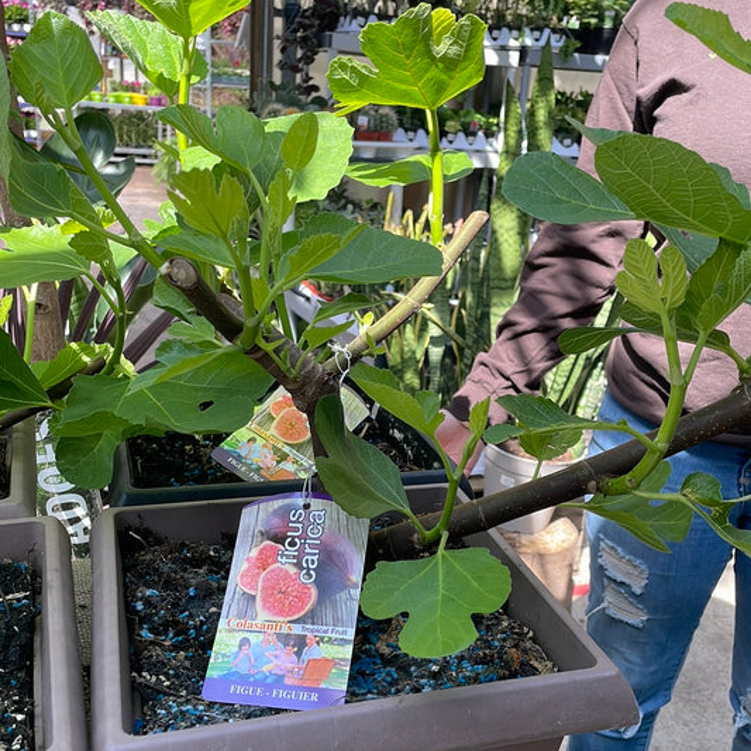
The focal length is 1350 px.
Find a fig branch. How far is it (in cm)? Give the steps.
Position in the image: (416, 292)
Edges: (336, 368), (486, 214)
Size in the image = sqrt((486 - 336)**2 + (368 - 214)**2) = 215 px
Real size ~ 15.4 cm
Depth = focal length * real size / size in the image = 1350 * 15.4 / 215 = 96.7 cm
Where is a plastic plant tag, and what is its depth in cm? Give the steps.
Position in the image: (288, 606)
Edges: (265, 705), (316, 496)
Size in the image = sqrt((316 - 265)**2 + (705 - 496)**2) = 215 px
Real size ~ 13.7 cm
Depth = focal length * real size / size in the image = 1350 * 13.7 / 215 = 86.0 cm
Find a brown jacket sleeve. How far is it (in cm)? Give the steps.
Position in the image: (561, 267)
Edges: (496, 421), (634, 41)
Size in the image = sqrt((634 - 496)**2 + (421 - 41)**2) = 404 px
Real size ~ 47.8 cm
Depth = focal length * real size / size in the image = 1350 * 47.8 / 404 = 159.7 cm
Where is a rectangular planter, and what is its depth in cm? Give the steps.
Position in the image: (375, 719)
Edges: (96, 638), (633, 706)
Size in the image = sqrt((633 - 96)**2 + (706 - 638)**2) = 541 px
Real size ~ 32.2 cm
Depth = focal length * real size / size in the image = 1350 * 32.2 / 541 = 80.4 cm
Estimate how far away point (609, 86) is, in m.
1.527
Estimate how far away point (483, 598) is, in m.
0.777
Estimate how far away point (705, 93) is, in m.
1.415
